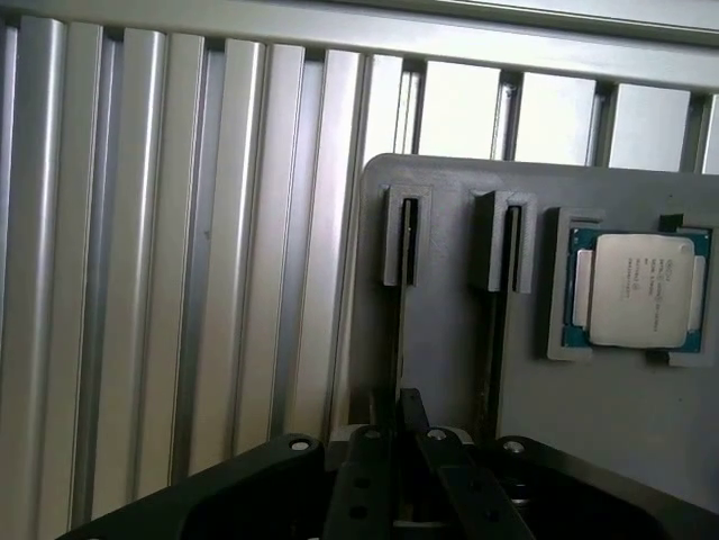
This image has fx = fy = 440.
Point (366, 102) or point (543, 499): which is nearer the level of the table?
Of point (366, 102) and point (543, 499), point (366, 102) is lower.
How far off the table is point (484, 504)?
Point (484, 504) is 0.107 m above the table.
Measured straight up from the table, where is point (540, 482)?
Relative to the table, the height of point (540, 482) is 0.090 m.
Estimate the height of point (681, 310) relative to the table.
Relative to the table, the height of point (681, 310) is 0.020 m.
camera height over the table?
The camera is 0.181 m above the table.
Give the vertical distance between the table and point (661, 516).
Point (661, 516) is 0.109 m above the table.
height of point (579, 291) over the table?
Relative to the table, the height of point (579, 291) is 0.019 m.
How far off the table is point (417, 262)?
Measured up from the table, point (417, 262) is at 0.028 m.
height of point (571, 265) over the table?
Relative to the table, the height of point (571, 265) is 0.018 m.
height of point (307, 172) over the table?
Relative to the table, the height of point (307, 172) is 0.000 m.
